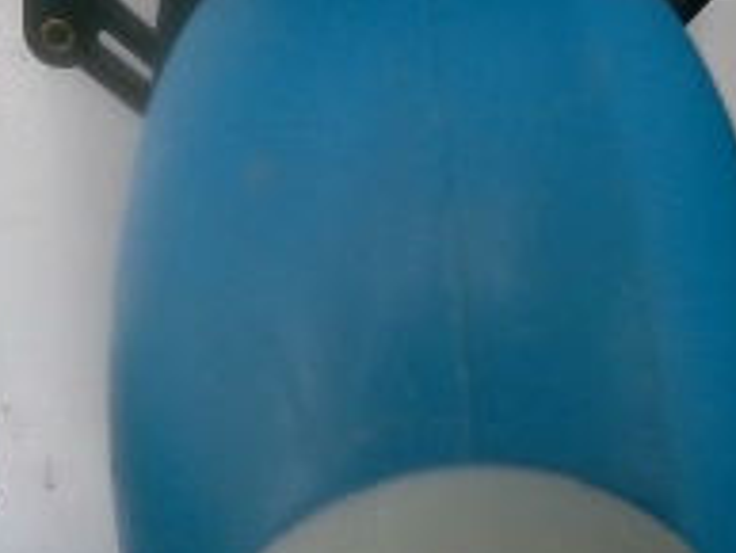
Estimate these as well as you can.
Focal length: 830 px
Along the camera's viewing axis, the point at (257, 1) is 9.7 cm out.
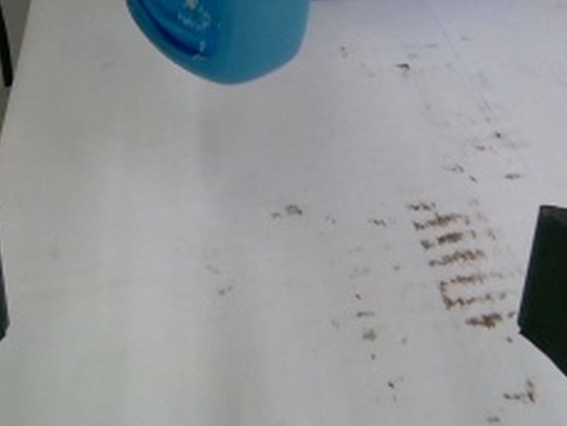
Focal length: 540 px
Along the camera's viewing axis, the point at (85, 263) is 25.4 cm out.
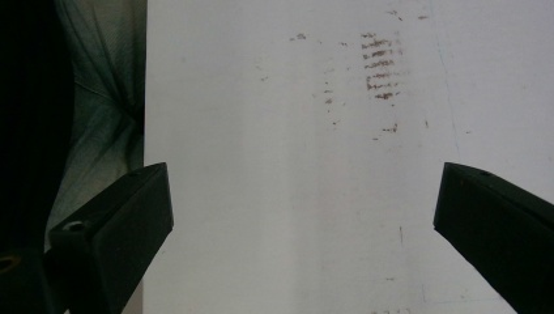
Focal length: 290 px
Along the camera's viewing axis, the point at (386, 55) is 28.3 cm out.
